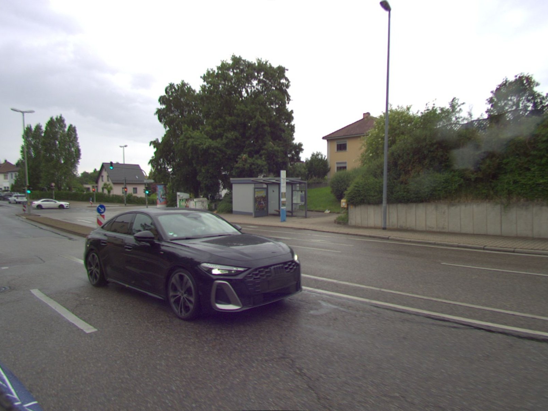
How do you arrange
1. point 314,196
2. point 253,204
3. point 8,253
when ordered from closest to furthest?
point 8,253 → point 253,204 → point 314,196

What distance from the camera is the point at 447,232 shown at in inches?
573

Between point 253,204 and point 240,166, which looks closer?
point 253,204

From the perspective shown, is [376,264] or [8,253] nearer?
[376,264]

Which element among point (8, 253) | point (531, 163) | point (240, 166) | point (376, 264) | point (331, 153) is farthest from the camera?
point (331, 153)

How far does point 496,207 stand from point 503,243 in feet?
4.84

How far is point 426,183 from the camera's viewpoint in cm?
1519

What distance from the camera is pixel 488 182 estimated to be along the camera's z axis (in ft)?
44.9

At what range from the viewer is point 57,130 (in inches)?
2845

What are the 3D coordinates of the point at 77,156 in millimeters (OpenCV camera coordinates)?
(-40788, -9869, 71022)

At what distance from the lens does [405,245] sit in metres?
13.6

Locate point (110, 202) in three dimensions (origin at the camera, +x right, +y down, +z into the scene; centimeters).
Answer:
(-3516, -64, 7347)

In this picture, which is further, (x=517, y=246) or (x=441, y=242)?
(x=441, y=242)

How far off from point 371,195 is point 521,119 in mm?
7148

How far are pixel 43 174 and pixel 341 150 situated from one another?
60.6 metres

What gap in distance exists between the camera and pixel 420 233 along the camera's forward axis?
15495 millimetres

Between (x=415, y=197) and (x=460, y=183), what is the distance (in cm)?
198

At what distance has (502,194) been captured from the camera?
13.0 m

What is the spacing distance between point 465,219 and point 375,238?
3638mm

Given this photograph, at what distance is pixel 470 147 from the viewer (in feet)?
48.3

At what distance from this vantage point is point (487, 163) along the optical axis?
13137mm

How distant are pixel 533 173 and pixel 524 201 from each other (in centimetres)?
103

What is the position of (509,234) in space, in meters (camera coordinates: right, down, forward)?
(8.78, 1.05, 12.77)
